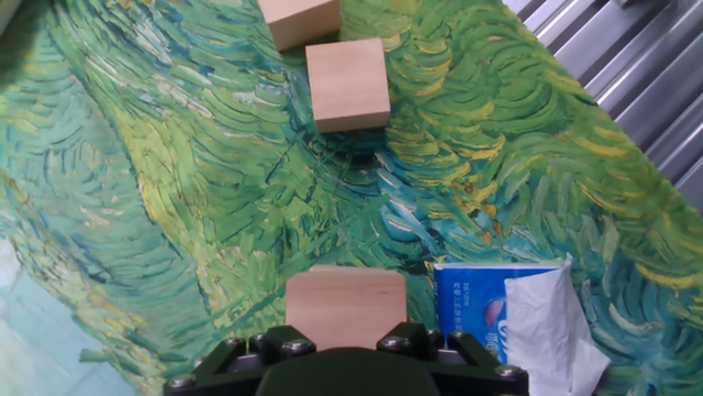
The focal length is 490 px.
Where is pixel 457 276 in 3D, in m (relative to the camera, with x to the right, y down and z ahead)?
(0.079, 0.064, 0.384)

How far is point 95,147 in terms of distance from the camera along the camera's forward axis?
43.0 cm

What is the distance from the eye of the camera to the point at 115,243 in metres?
0.42

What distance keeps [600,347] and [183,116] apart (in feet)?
1.34

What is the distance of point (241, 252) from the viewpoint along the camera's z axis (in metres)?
0.43

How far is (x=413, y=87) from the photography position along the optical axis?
0.44 meters

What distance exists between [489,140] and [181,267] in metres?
0.29

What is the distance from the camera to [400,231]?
16.94 inches

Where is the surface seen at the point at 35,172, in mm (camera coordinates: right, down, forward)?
(-274, -18, 428)

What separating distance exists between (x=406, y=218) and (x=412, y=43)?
157 mm

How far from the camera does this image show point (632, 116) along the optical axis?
44.7 centimetres

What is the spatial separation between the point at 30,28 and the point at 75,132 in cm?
10.4

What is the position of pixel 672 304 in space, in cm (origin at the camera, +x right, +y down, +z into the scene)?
(27.4, 9.5, 42.9)

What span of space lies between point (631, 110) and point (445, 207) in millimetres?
190

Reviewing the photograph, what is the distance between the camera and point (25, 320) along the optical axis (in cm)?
41.7

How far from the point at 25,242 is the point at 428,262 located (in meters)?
0.34

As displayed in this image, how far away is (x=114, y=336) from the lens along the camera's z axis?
1.370 feet

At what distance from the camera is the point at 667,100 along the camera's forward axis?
450 mm
